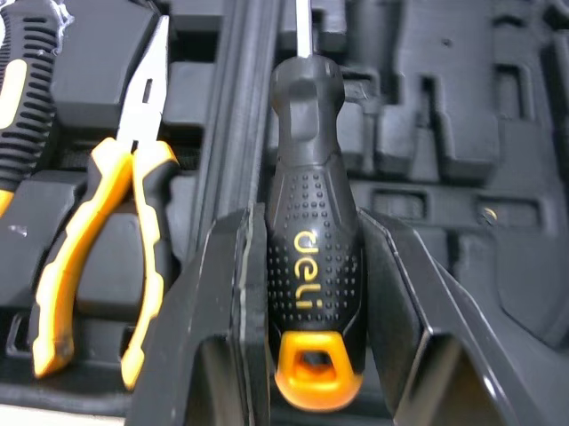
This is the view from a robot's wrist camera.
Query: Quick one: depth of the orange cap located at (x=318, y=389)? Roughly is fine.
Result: 3 inches
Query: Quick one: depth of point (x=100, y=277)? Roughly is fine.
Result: 5 inches
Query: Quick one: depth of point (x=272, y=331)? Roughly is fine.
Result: 3 inches
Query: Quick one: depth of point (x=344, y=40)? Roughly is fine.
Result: 6 inches
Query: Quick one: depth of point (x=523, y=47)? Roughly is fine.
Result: 6 inches
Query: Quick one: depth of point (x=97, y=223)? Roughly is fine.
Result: 5 inches
